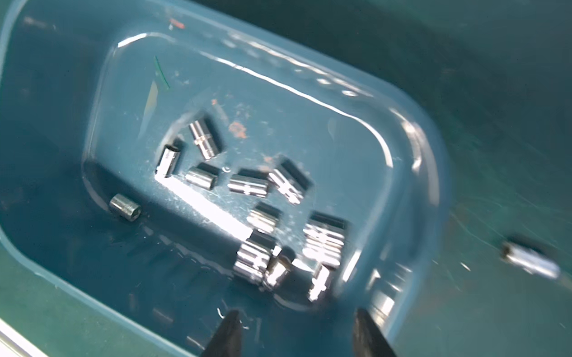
Prompt: What distance separates the translucent blue-grey storage box at <43, 100> from the camera?
Response: The camera is 18.9 centimeters from the translucent blue-grey storage box at <43, 100>.

Prompt: What's the distance from my viewpoint to the spot at <21, 153>?
Response: 18.9 centimeters or so.

Prompt: Estimate how far from the lens the spot at <532, 309> is.
Response: Its depth is about 19.5 centimeters.

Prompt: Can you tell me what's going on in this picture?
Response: A blue-grey plastic bin holding a scattering of small shiny metal cylinders sits on a dark green surface, with one more metal piece lying outside it and dark gripper tips at the bottom edge.

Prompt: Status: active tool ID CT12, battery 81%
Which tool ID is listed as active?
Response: The active tool ID is CT12.

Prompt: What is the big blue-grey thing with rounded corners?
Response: A plastic bin

